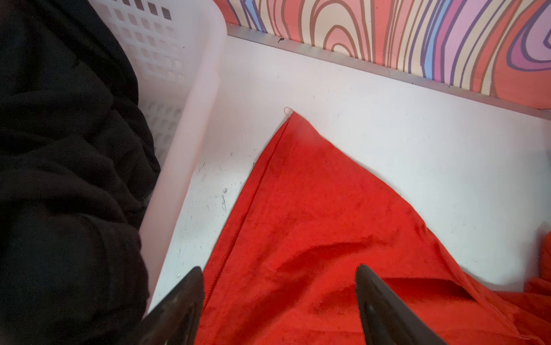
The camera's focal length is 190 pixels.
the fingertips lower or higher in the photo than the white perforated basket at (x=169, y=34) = lower
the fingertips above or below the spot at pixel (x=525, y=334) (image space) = above
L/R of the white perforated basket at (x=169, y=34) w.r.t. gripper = left
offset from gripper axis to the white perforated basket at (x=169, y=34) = 8.8 centimeters to the left / 11.1 centimeters up
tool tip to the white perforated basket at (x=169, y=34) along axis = 13.4 centimeters
